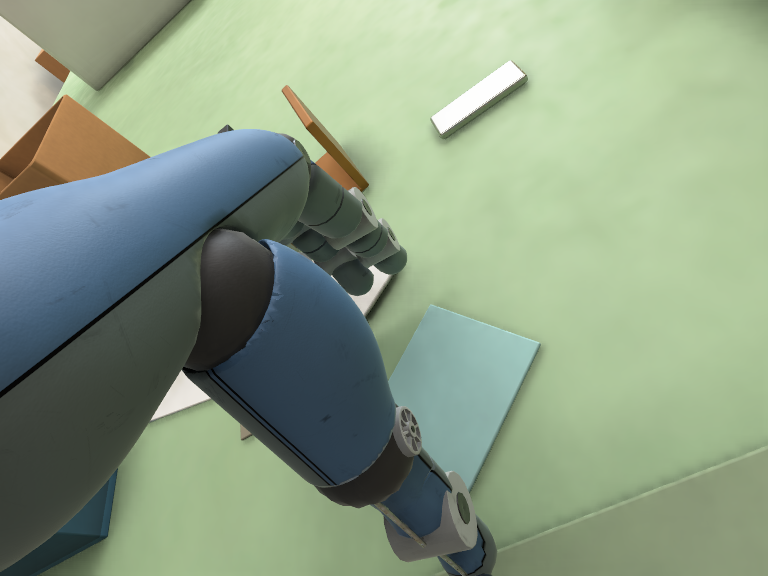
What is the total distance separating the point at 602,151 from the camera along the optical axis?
32.7 cm

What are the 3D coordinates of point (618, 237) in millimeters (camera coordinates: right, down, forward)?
(149, -32, 290)

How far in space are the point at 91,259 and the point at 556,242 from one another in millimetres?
287

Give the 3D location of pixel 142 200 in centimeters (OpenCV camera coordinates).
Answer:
(-5.4, -1.9, 10.1)

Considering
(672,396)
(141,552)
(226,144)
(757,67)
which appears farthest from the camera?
(141,552)

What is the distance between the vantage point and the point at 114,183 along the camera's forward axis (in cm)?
10.2

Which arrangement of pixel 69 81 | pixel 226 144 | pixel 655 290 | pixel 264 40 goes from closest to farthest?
pixel 226 144 → pixel 655 290 → pixel 264 40 → pixel 69 81

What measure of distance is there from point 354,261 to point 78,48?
1.59 meters

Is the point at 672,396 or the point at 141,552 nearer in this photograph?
the point at 672,396

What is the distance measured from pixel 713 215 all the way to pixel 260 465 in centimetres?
35.5

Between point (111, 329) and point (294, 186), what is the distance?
0.10 meters

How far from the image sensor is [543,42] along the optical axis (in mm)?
417

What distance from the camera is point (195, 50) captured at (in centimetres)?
108.0

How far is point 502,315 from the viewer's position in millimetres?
308

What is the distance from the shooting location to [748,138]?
275 millimetres

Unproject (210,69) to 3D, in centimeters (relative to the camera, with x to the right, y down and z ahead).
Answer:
(-35.8, -45.1, 94.2)

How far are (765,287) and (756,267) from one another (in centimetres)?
1.2

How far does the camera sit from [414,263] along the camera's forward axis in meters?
0.38

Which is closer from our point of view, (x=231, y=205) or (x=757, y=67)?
(x=231, y=205)

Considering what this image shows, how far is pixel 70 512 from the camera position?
84mm

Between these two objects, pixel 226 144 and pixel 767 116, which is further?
pixel 767 116

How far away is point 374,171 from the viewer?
18.29 inches

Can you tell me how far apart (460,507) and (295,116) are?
0.57m
